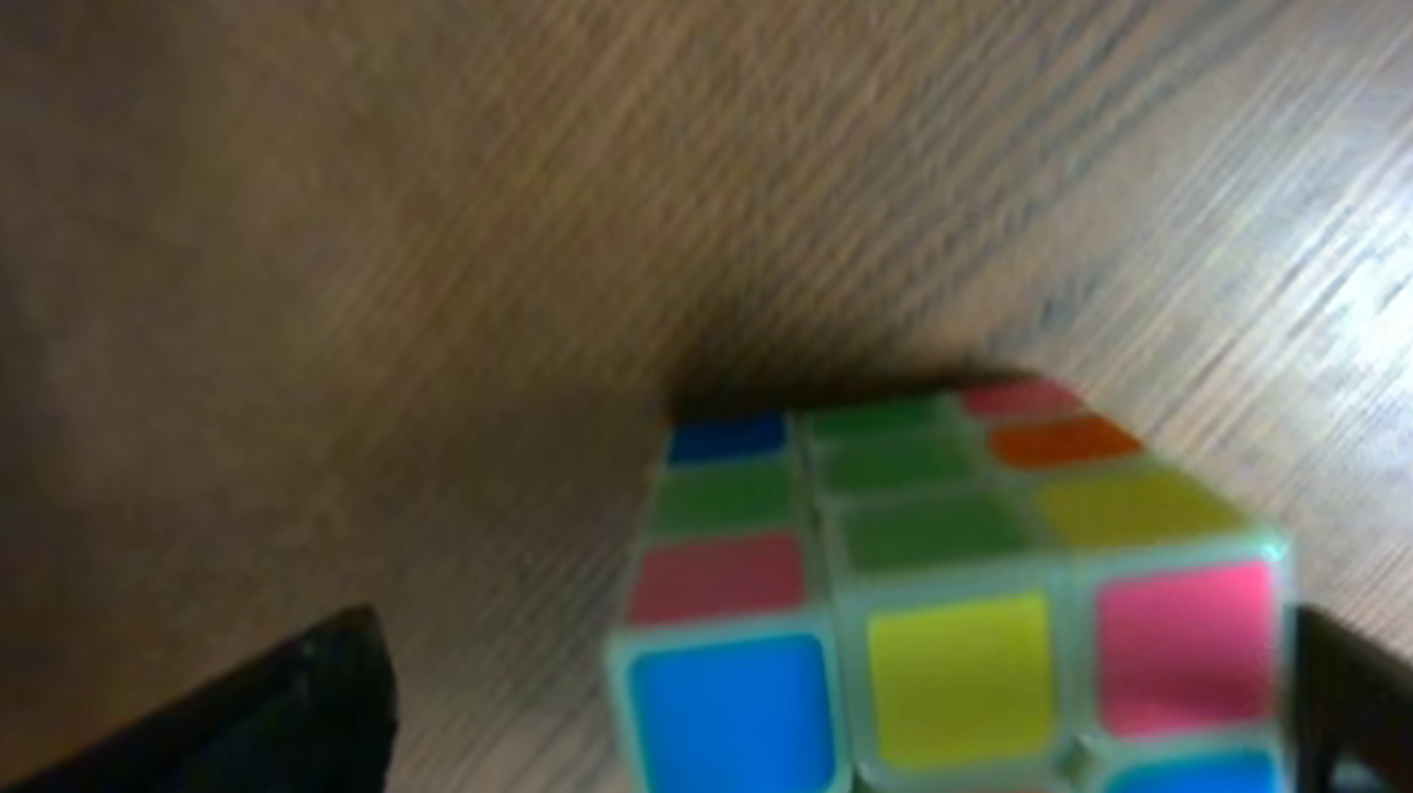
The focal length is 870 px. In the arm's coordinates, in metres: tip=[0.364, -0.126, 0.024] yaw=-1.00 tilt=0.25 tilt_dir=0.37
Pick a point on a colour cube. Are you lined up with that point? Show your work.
Colour cube: at (953, 613)
Where the gripper would land: (804, 657)
Offset right in the image ≈ 0.011 m
Offset up in the image ≈ 0.018 m
Image right, in the arm's axes = (cos(yaw), sin(yaw)) = (cos(-1.00), sin(-1.00)) = (0.540, -0.841)
Image up, in the arm's axes = (-sin(yaw), cos(yaw)) = (0.841, 0.540)
Move = offset right · image right + offset up · image up = 0.011 · (0.540, -0.841) + 0.018 · (0.841, 0.540) = (0.021, 0.000) m
Target = tip + move = (0.364, -0.126) + (0.021, 0.000) = (0.385, -0.126) m
Length of the move = √(0.021² + 0.000²) = 0.021 m
Lined up (within 0.02 m)? 0.021 ≥ 0.02, so no
